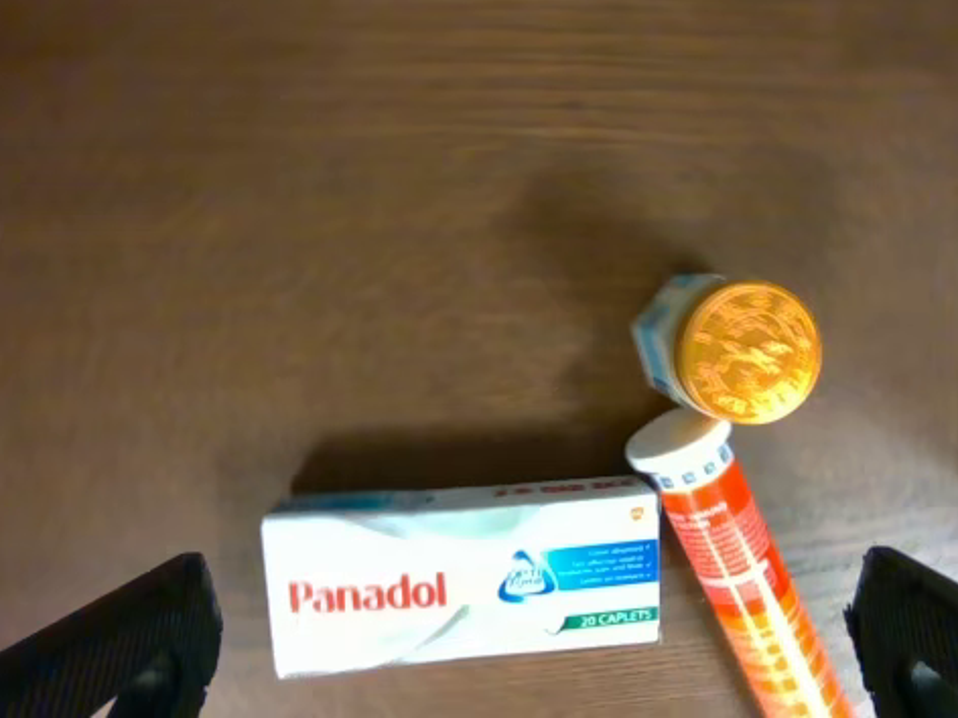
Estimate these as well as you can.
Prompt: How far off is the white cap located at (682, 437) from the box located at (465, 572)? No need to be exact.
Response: 0.08m

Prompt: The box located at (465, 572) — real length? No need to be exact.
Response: 0.12m

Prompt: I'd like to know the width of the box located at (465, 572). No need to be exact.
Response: 0.05m

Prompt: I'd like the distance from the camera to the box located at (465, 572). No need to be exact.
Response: 0.20m

